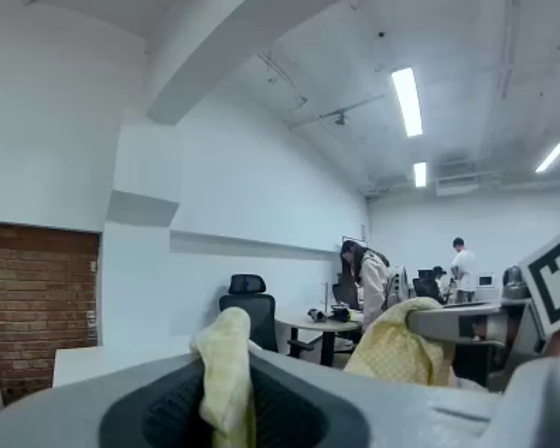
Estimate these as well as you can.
> please estimate depth for the surface at 282,235
2.38 meters.
> Depth estimate for the surface at 101,272, please.
0.87 meters.
> What's the depth of the surface at 263,218 in this frame?
2.15 meters.
> Would you say the surface at 229,118 is behind the surface at 352,219, depth-wise, from the camera's view?
No.
> For this image, determine the depth of the surface at 276,75.
2.04 meters.
> Where along the depth axis is the surface at 357,184, counting from the camera?
5.10 meters.
